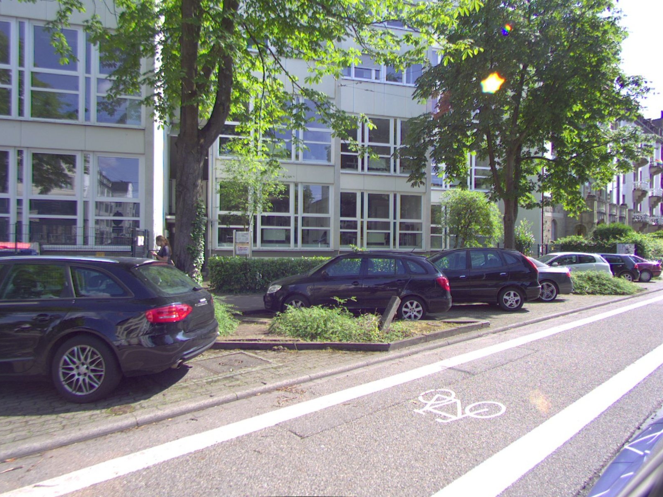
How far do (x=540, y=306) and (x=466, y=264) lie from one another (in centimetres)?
230

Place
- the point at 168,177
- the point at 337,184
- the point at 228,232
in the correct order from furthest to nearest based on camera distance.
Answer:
the point at 168,177, the point at 337,184, the point at 228,232

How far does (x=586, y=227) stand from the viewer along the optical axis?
36.5 metres

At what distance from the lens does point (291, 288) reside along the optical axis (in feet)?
29.0

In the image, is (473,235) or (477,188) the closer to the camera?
(473,235)

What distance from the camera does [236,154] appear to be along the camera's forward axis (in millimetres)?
14041

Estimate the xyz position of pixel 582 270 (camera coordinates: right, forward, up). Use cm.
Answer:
(1046, 1786, -86)

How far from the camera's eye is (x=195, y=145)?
282 inches

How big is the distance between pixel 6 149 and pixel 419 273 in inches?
482

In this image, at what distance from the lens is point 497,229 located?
89.6ft

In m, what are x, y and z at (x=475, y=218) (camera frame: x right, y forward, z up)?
(8.19, 23.92, 1.62)

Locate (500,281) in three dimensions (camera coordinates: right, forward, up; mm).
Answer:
(4237, 10646, -785)

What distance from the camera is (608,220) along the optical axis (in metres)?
35.6

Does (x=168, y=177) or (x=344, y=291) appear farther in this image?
(x=168, y=177)

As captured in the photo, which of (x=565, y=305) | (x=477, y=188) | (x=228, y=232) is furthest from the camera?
(x=477, y=188)

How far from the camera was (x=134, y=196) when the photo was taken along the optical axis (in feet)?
44.5

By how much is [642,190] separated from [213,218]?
50.5 meters

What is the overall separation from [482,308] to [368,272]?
4.05m

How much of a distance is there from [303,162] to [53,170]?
1013 cm

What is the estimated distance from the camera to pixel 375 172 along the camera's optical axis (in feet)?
68.3

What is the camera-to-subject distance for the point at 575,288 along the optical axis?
13.0m

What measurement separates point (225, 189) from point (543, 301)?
425 inches

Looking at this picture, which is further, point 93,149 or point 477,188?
point 477,188
